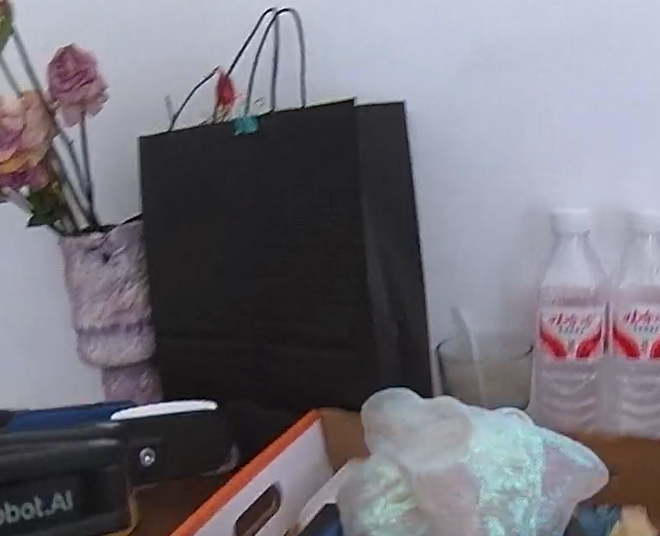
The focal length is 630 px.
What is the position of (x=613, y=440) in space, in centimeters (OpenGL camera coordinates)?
(20.8, -12.5, -41.8)

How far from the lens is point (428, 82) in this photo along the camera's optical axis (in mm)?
553

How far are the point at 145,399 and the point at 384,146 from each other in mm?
388

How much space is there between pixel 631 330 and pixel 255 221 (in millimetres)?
325

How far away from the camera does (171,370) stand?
24.54 inches

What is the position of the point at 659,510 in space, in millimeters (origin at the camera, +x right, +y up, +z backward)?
(250, -182, -406)

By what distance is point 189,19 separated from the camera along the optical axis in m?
0.66

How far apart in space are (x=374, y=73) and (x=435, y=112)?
0.07 meters

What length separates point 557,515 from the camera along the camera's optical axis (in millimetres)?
113

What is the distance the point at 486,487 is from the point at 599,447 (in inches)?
14.34

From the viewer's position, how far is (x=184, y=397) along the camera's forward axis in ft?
2.04

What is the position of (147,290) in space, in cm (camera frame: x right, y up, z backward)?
(-19.8, -2.0, -65.9)

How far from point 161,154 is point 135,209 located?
18.7 cm

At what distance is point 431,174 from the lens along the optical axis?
570mm

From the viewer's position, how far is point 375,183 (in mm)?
498

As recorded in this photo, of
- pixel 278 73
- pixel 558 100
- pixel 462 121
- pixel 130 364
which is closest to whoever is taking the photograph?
pixel 558 100

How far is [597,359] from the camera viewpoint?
1.564 feet

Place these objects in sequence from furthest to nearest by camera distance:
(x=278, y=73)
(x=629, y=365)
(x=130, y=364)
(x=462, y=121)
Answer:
(x=130, y=364)
(x=278, y=73)
(x=462, y=121)
(x=629, y=365)

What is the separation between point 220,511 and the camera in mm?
395

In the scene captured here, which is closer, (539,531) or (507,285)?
(539,531)

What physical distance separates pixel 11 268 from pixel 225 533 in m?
0.68

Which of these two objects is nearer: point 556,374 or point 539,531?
point 539,531

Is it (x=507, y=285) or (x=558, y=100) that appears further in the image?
(x=507, y=285)
